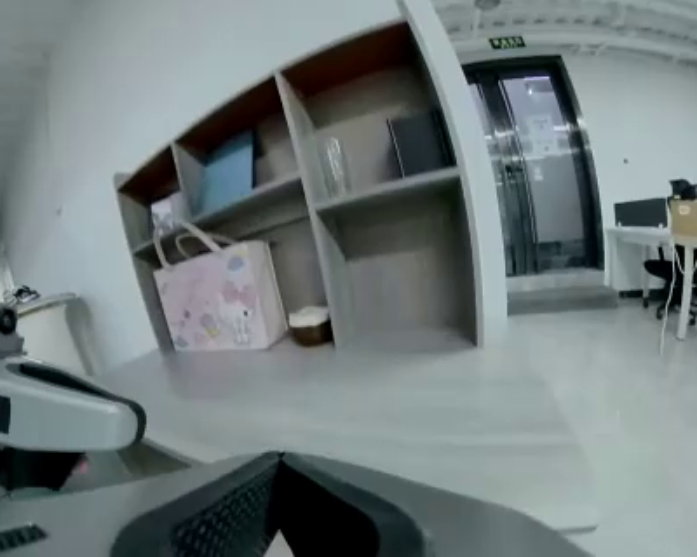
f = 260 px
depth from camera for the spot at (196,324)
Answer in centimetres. around 62.2 cm
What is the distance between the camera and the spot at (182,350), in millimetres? around 649 mm
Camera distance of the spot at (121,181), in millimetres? around 624 mm
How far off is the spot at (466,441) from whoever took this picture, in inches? around 9.0 in
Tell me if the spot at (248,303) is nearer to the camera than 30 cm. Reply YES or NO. NO
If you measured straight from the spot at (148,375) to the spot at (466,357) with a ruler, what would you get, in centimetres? around 69.0 cm
